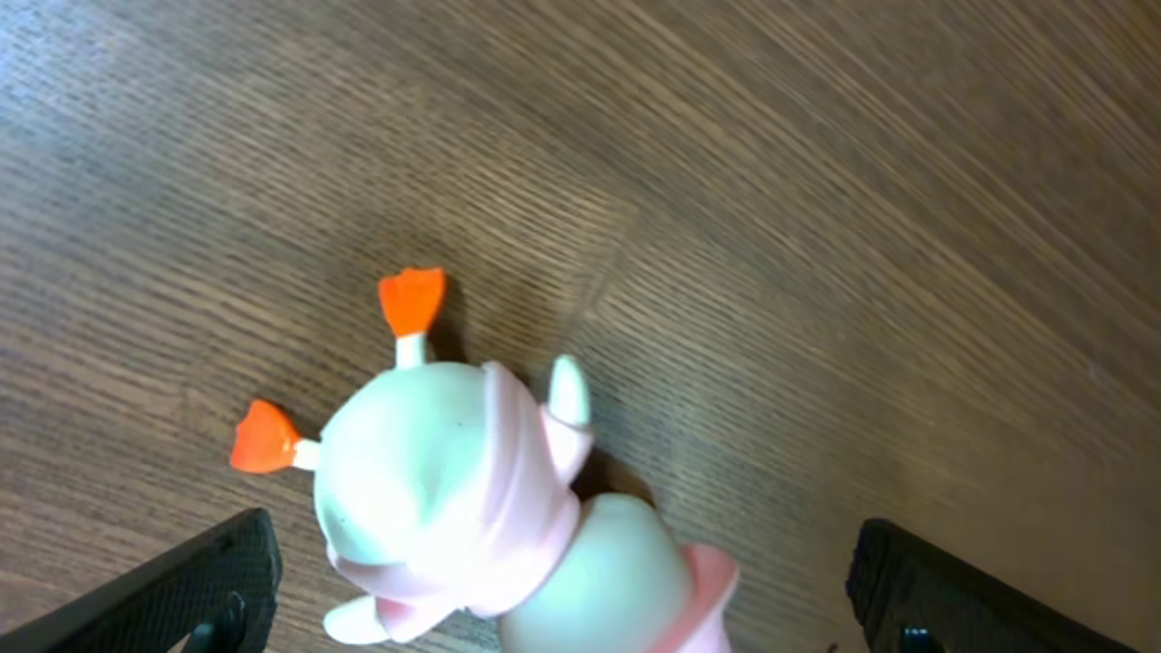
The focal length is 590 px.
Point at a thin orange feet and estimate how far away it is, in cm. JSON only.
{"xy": [412, 300], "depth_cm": 13.8}
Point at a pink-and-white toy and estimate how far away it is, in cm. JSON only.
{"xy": [456, 499], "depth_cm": 11.0}
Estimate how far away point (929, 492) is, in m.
0.201
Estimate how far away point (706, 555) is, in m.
0.139
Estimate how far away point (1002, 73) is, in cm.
18.6
